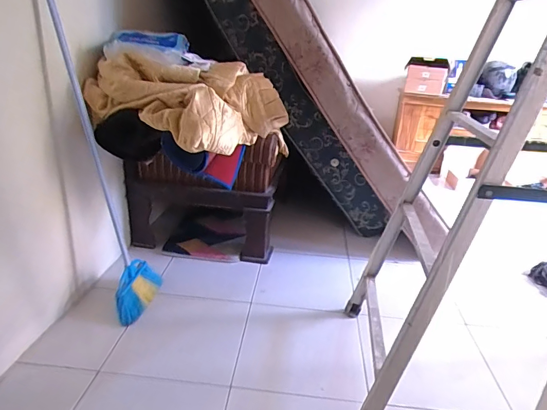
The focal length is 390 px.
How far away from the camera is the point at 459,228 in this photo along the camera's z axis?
0.798 metres

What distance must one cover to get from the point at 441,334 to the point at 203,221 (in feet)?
3.463

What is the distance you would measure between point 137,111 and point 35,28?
0.341 metres

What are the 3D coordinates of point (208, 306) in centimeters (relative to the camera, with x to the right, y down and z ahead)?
(-23.8, 37.4, 144.7)

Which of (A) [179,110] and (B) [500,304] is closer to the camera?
(A) [179,110]

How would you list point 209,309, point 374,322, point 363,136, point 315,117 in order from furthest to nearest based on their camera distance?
1. point 315,117
2. point 363,136
3. point 209,309
4. point 374,322

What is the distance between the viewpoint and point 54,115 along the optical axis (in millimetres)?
1179

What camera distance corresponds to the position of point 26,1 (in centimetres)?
103.7

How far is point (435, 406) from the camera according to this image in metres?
1.077

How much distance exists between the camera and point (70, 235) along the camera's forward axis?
136.3 cm

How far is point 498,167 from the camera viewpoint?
2.422ft

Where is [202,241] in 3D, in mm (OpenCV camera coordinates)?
(-315, 161, 1750)

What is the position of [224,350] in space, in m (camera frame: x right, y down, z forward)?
(-0.154, 0.463, 1.249)

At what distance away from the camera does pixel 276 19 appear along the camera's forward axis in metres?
1.473

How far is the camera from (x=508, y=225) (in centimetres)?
192.9

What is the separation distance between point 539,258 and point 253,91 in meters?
1.498

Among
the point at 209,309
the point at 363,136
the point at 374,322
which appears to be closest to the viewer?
the point at 374,322

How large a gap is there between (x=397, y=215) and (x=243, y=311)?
64.9 centimetres

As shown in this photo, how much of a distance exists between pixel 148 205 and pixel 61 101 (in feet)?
1.987

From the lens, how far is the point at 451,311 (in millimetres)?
1505

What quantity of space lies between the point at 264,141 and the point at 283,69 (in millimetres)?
375

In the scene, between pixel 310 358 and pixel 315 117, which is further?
pixel 315 117

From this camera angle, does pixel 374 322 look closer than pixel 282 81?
Yes
